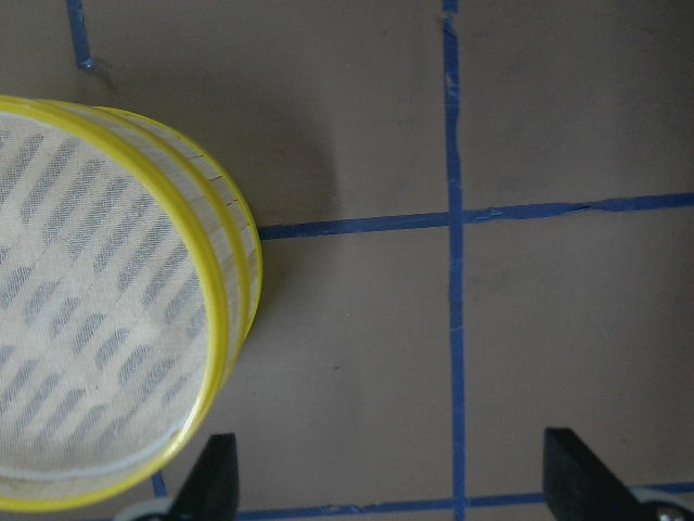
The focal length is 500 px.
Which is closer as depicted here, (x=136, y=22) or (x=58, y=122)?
(x=58, y=122)

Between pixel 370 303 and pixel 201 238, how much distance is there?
16.4cm

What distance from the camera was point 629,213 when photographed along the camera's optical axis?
35.5cm

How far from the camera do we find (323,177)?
1.154ft

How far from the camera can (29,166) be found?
0.265 meters

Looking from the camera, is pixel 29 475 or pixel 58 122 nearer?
pixel 58 122

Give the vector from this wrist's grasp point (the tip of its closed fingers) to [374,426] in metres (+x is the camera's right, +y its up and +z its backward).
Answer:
(0.008, -0.073, -0.239)

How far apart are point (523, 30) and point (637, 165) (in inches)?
4.77

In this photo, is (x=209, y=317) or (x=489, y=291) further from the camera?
(x=489, y=291)

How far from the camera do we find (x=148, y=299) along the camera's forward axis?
283 millimetres

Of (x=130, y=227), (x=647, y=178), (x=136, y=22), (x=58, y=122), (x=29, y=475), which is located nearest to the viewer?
(x=58, y=122)

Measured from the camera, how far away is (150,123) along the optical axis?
12.75 inches

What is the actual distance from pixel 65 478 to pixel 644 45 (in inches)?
17.73

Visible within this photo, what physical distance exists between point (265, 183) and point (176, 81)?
0.290 feet

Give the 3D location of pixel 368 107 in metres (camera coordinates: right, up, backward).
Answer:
(0.013, 0.103, -0.341)

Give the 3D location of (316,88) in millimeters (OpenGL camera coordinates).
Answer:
(-22, 115, -338)

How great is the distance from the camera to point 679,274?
36.6cm

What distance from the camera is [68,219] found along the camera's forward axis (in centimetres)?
27.3

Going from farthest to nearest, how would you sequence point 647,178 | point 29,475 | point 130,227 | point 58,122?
point 647,178 > point 29,475 > point 130,227 > point 58,122

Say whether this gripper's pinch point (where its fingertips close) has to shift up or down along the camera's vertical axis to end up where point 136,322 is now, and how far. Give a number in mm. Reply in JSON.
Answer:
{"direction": "up", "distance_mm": 22}

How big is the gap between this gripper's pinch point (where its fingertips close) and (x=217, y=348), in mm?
122

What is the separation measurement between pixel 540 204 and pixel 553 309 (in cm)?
8.0

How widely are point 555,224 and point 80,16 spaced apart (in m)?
0.349

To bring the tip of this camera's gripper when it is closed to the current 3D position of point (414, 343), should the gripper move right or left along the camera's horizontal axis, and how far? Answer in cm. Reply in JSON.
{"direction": "right", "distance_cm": 3.8}

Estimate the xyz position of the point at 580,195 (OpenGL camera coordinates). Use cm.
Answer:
(16.2, 4.5, -35.3)

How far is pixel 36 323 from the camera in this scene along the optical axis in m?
0.287

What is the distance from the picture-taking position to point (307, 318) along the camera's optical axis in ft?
1.237
